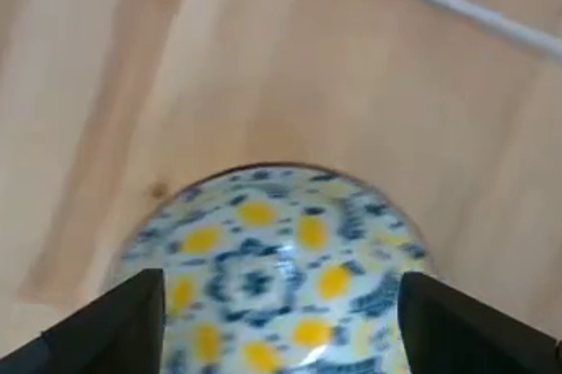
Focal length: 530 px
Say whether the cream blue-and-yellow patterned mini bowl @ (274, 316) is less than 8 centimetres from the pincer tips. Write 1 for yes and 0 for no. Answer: 0
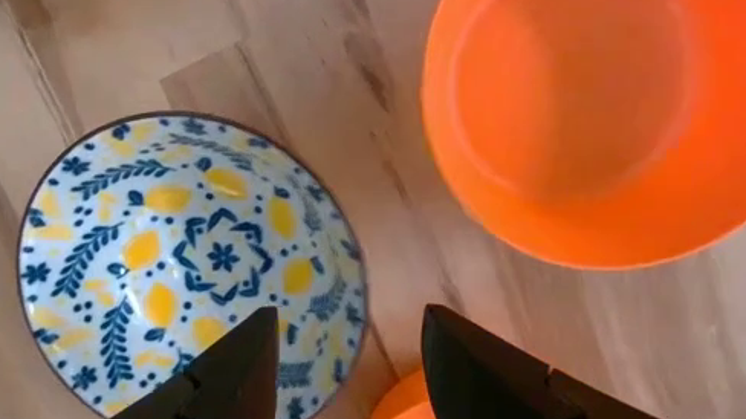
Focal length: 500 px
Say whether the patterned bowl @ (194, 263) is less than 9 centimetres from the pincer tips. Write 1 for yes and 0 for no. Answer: 0
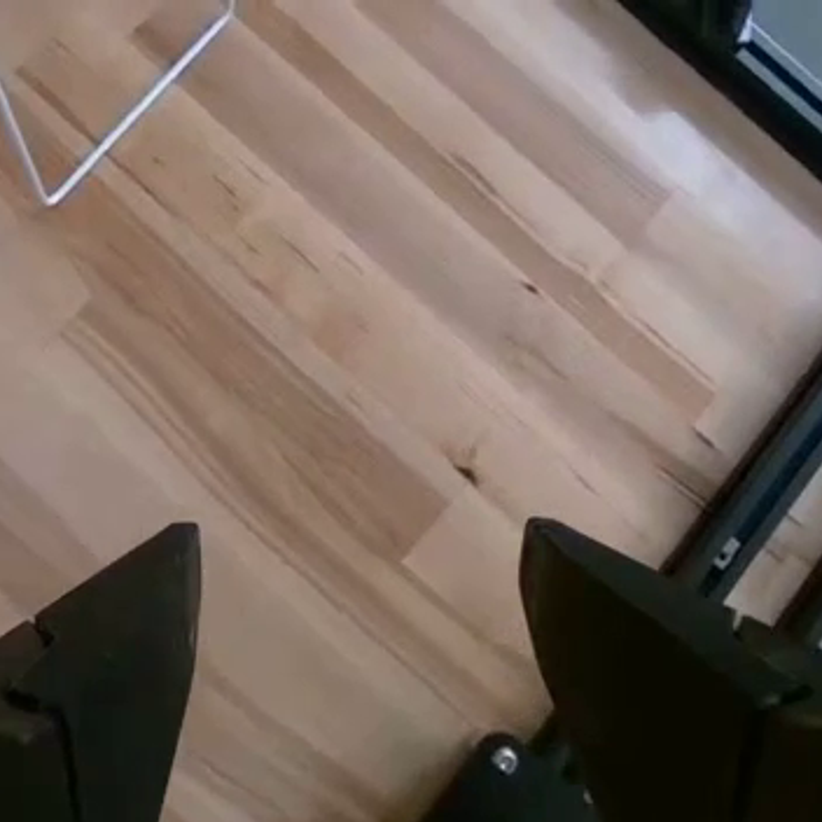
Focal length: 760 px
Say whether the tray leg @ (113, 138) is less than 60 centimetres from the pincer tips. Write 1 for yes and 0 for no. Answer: 1
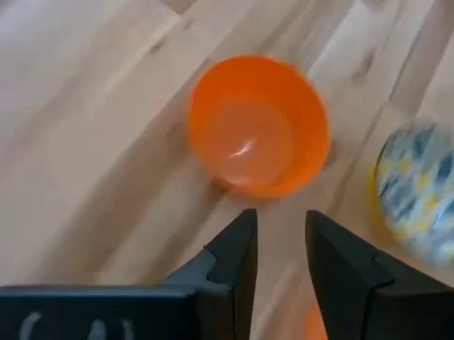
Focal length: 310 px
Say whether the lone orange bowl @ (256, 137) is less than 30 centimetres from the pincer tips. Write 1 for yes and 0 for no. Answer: 1
